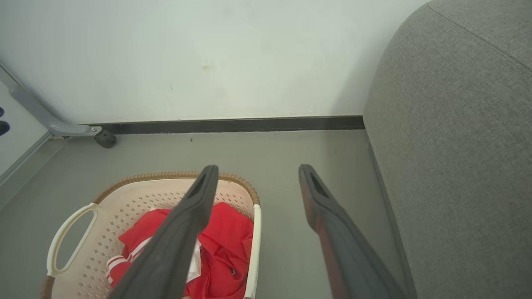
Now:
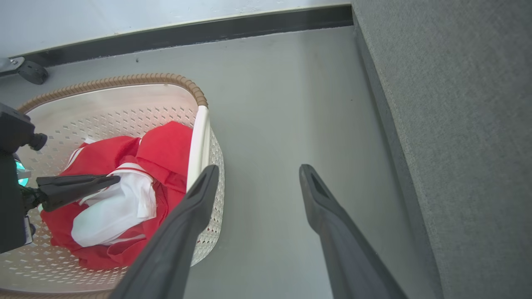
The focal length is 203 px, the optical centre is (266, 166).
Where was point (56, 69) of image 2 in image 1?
[123, 137]
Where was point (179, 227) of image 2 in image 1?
on the gripper
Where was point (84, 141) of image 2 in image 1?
[149, 209]
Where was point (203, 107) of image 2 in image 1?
[258, 206]
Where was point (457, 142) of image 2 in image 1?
[438, 261]
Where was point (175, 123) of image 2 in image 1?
[225, 204]
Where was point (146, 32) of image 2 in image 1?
[202, 121]
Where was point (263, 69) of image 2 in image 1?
[292, 159]
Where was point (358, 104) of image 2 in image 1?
[371, 197]
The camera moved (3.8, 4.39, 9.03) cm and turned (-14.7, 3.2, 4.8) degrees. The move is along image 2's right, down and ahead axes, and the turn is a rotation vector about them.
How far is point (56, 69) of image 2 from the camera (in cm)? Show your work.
Same point in image 1: (123, 137)
Lens distortion: too large to triangulate
Depth by eye: about 52.3 cm
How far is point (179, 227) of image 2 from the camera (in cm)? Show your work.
Same point in image 1: it moves with the camera, so can't triangulate
Depth by eye: about 7.3 cm
